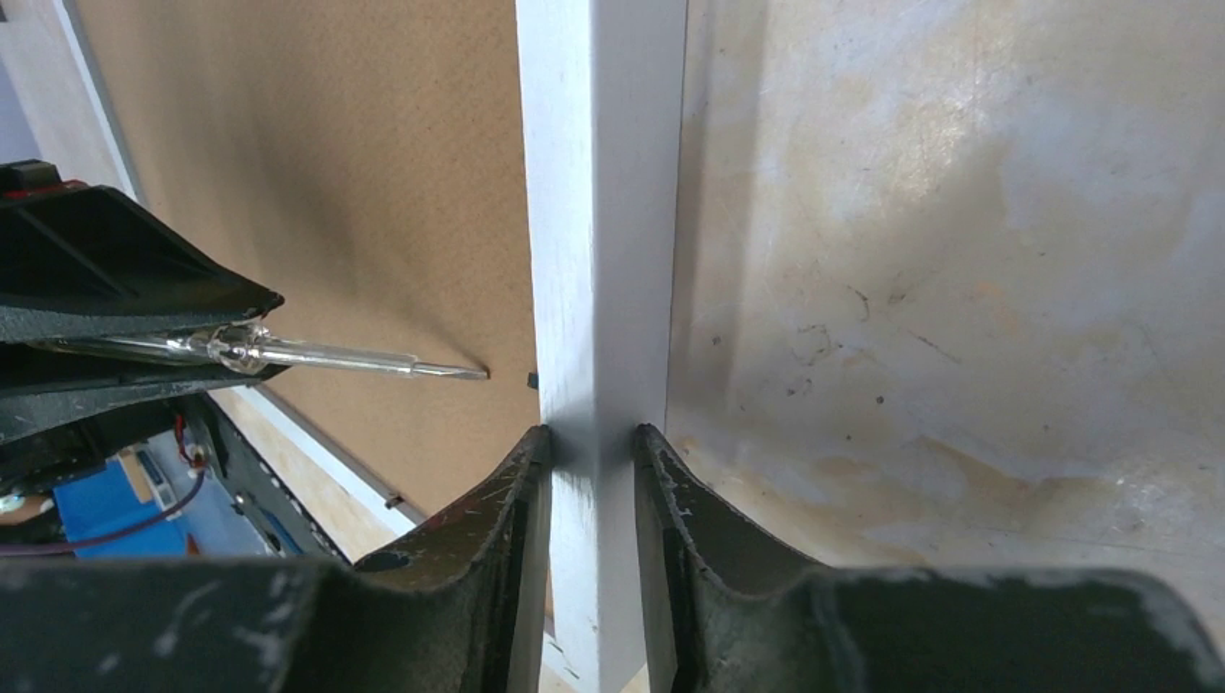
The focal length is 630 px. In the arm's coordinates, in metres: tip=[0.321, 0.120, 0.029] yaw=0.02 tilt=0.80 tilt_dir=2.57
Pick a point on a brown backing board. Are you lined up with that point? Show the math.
Brown backing board: at (317, 116)
Spot straight below the gripper: (596, 436)
Error right in the picture: about -0.150 m
Error up in the picture: about 0.062 m
Picture right, in the arm's axes = (cos(yaw), sin(yaw)) = (cos(0.02), sin(0.02)) = (1.000, 0.020)
Picture up, in the arm's axes = (-sin(yaw), cos(yaw)) = (-0.020, 1.000)
Move = error right * picture right + error up * picture up = -0.150 * (1.000, 0.020) + 0.062 * (-0.020, 1.000) = (-0.151, 0.059) m
Target = tip + move = (0.321, 0.120) + (-0.151, 0.059) = (0.170, 0.179) m
Distance to move = sqrt((-0.151)^2 + 0.059^2) = 0.162 m
Lined up (within 0.02 m)? 0.162 >= 0.02, so no
